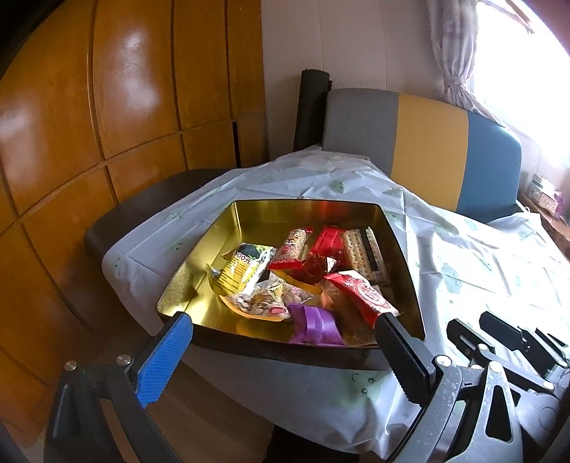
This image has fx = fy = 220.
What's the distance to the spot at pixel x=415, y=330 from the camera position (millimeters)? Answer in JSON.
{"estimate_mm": 179}
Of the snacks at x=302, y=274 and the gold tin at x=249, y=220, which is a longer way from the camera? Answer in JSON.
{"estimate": "gold tin"}
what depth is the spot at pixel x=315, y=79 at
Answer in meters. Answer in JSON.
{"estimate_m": 0.964}
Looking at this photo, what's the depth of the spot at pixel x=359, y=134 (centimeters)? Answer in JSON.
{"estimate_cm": 93.2}
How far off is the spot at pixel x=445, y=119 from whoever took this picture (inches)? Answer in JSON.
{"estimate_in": 26.9}
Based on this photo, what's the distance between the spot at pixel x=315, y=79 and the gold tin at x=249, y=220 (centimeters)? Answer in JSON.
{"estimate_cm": 108.3}
